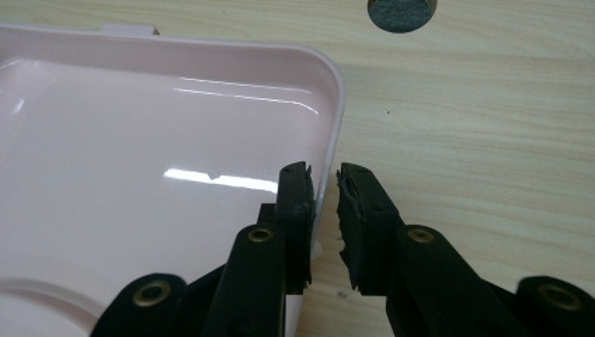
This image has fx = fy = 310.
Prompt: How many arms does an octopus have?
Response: Eight

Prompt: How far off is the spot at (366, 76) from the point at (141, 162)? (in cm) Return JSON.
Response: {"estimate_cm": 16.2}

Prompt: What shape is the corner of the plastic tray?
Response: Rounded

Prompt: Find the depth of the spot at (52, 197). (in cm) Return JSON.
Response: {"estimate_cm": 19.3}

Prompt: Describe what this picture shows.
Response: A black two-jawed gripper reaches in over the edge of a shallow, glossy, pale pinkish plastic tray. The tray sits on a light surface with wood grain, and a dark hole is visible in the surface near the top.

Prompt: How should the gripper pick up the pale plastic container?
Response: Close the jaws gently on its raised rim and lift slowly so it stays level.

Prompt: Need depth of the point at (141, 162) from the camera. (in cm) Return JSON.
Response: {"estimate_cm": 18.6}

